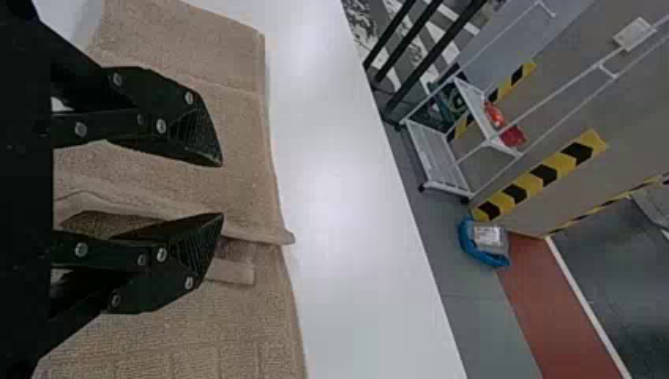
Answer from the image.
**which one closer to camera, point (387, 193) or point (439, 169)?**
point (387, 193)

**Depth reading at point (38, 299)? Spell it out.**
ten centimetres

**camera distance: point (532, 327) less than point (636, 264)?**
yes

